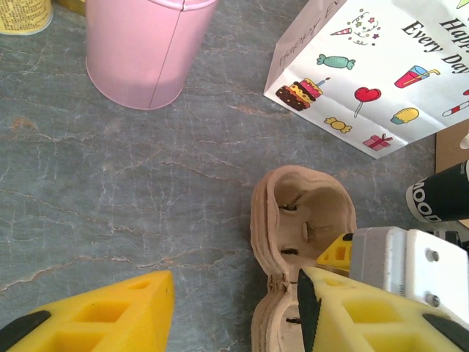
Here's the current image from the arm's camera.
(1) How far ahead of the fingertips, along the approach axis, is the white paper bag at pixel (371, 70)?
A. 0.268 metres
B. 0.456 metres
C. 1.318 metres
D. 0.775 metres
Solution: A. 0.268 metres
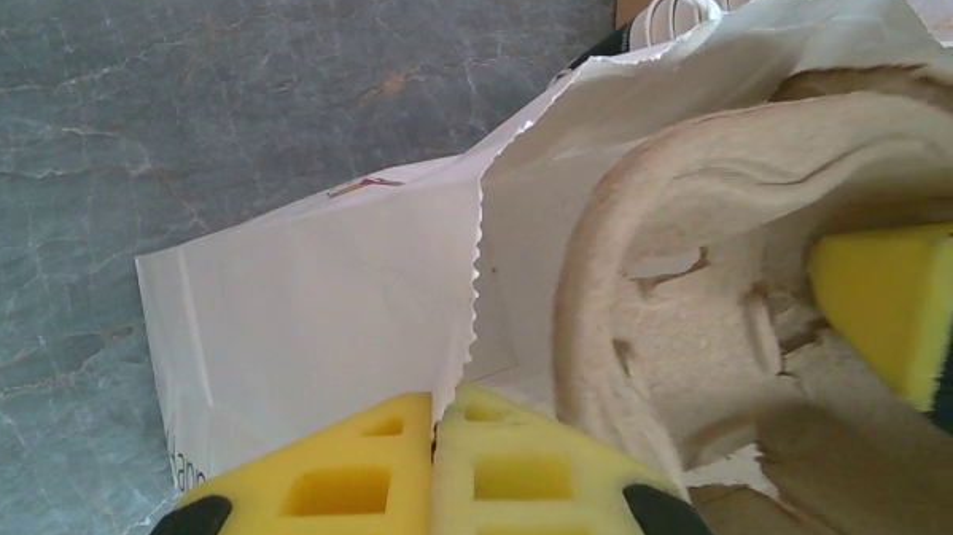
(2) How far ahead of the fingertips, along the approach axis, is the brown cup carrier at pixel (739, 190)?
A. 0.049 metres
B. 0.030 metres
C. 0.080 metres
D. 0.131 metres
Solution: B. 0.030 metres
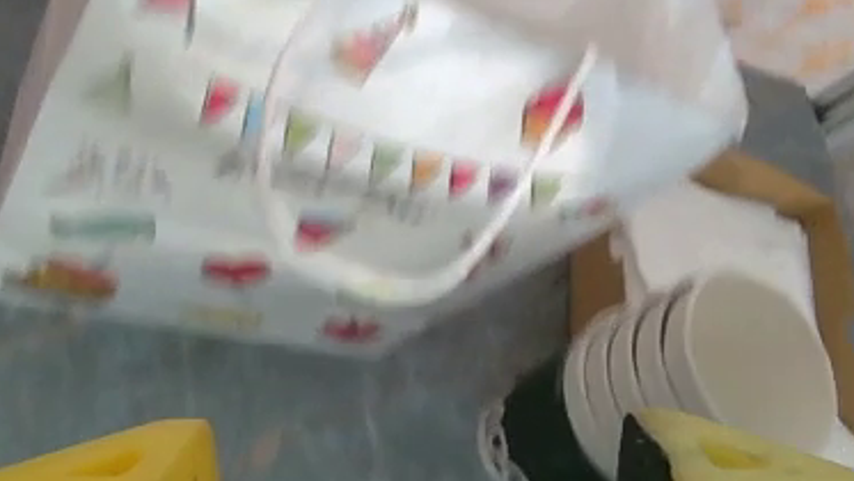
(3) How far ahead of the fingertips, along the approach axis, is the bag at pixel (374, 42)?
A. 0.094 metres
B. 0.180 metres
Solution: B. 0.180 metres
